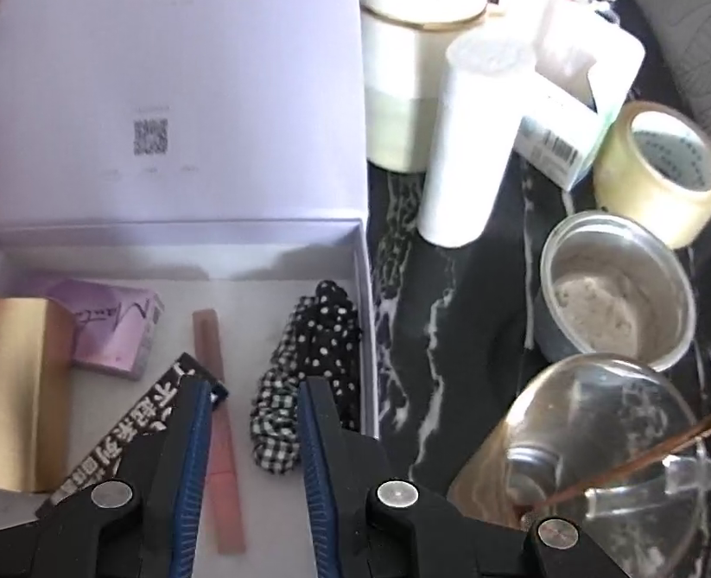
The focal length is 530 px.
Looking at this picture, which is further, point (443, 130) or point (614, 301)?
point (614, 301)

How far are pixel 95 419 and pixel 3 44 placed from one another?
0.765ft

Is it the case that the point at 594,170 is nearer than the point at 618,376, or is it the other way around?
the point at 618,376

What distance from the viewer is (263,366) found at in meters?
0.284

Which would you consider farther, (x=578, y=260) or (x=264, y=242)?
(x=578, y=260)

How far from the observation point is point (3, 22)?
24.3 cm

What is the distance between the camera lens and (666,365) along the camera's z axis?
0.776 feet

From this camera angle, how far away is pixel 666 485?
17.6cm

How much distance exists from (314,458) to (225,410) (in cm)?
17.8

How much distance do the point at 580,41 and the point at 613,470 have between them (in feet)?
0.867

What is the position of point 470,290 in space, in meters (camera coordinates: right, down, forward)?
(0.071, 0.002, 0.321)

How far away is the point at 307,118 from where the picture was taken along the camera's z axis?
25.9cm

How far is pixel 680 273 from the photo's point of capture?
0.872 ft

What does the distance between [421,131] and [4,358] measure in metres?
0.270

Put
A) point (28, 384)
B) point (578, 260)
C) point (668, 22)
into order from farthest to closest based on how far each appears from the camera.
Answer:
1. point (668, 22)
2. point (578, 260)
3. point (28, 384)

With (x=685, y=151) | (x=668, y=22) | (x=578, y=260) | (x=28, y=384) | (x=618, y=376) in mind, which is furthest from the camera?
(x=668, y=22)

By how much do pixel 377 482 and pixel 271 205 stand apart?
0.195 metres

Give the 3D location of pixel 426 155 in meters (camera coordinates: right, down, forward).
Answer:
(0.048, -0.085, 0.338)

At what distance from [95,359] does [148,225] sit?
0.080 metres

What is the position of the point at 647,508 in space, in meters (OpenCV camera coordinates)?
(0.122, 0.088, 0.180)

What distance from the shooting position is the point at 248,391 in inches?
10.86

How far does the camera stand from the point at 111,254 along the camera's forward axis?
11.06 inches

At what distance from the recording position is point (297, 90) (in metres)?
0.257
